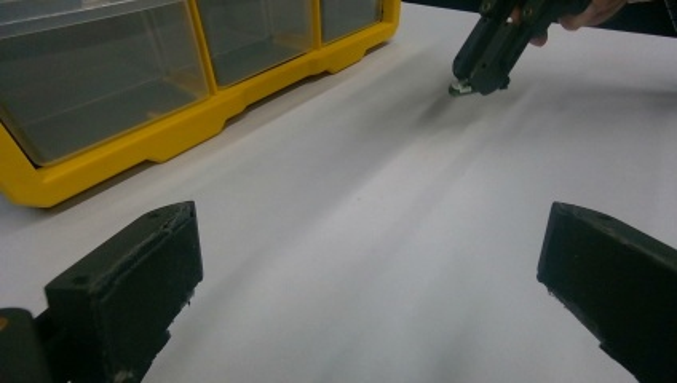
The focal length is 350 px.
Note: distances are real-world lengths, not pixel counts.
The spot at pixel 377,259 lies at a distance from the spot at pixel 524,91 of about 24.6cm.
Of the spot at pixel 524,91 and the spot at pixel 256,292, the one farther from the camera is the spot at pixel 524,91.
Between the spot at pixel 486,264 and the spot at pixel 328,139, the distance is 14.2cm.
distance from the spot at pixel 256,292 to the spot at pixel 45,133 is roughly 14.6cm
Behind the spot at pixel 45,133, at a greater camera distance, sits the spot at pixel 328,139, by 7.6cm.
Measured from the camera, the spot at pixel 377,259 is 18.0cm away.
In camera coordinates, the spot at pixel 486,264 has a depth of 17.7cm.
